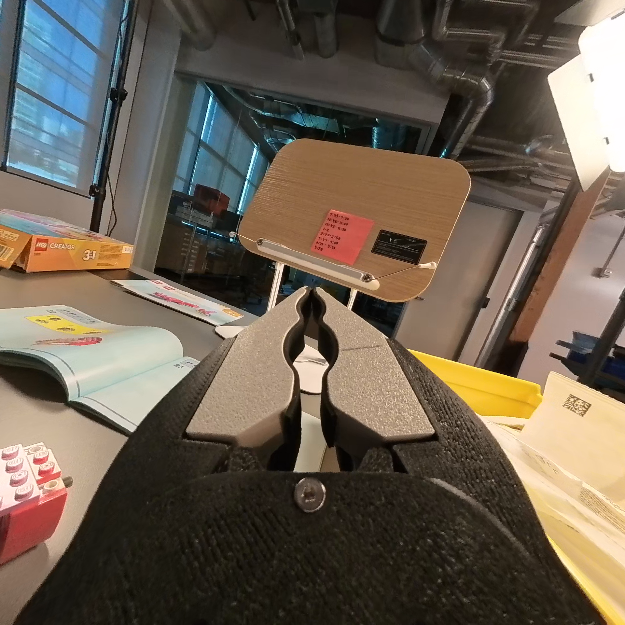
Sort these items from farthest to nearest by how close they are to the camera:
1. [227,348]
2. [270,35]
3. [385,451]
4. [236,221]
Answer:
[236,221] → [270,35] → [227,348] → [385,451]

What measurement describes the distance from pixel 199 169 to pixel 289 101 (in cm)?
183.5

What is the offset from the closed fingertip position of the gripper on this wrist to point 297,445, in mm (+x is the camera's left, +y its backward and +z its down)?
(14, -83, 133)

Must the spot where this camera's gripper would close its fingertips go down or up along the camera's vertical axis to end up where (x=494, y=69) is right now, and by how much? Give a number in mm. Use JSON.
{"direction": "up", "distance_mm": 2055}

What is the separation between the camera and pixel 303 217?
0.443 meters

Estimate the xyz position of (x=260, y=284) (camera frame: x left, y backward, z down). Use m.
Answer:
(0.878, -4.433, -0.471)

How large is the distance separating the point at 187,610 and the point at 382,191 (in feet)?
1.503

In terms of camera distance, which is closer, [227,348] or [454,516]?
[454,516]

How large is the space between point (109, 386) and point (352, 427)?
0.245 metres

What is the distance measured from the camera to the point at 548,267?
7.555ft

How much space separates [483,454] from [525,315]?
3.000m

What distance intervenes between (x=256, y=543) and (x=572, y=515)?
0.172 m

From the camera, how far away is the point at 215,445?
2.48 inches

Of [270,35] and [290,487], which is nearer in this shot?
[290,487]

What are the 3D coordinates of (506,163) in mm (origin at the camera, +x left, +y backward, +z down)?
(-2193, -2972, -1691)

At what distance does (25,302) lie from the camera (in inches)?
12.81

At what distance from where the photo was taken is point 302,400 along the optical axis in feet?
1.047

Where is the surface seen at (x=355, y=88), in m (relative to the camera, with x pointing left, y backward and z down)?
(-0.417, -2.532, -2.164)

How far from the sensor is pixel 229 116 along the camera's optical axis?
4.452 m

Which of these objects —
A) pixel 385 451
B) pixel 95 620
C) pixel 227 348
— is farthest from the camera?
pixel 227 348

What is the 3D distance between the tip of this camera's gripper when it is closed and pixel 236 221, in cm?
479.4

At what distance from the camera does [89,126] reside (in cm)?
275.0

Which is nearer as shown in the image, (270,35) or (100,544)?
(100,544)

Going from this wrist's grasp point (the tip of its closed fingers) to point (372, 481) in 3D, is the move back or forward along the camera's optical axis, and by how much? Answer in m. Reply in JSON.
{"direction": "back", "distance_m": 0.101}

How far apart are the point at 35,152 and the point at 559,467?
12.700ft

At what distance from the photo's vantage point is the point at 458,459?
0.195ft

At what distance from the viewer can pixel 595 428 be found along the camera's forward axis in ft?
0.546
